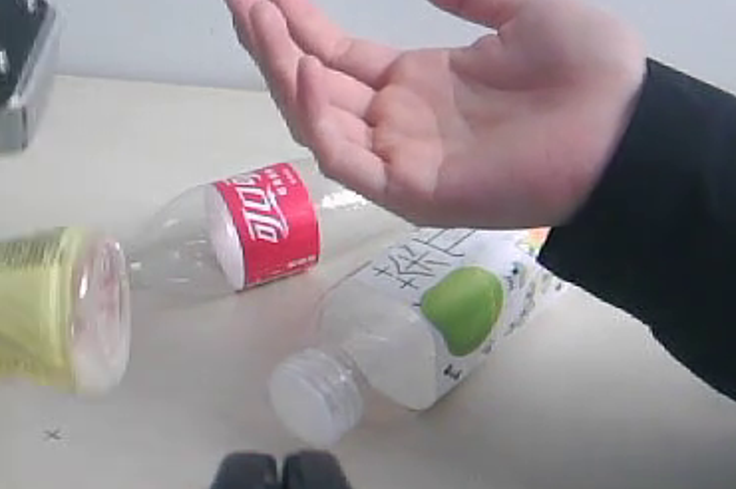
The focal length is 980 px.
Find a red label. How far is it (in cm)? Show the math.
Pixel: (269, 201)
Edge pixels: (257, 169), (288, 274)
Size in pixels = √((288 − 257)² + (274 − 169)²) = 109 px
Real size ≈ 6.2 cm
Distance from the camera = focal length × real size / size in pixels = 980 × 6.2 / 109 = 55.7 cm
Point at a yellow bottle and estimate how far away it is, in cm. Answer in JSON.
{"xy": [30, 309], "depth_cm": 33.1}
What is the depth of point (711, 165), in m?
0.30
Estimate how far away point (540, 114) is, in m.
0.32
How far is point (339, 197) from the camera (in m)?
0.57
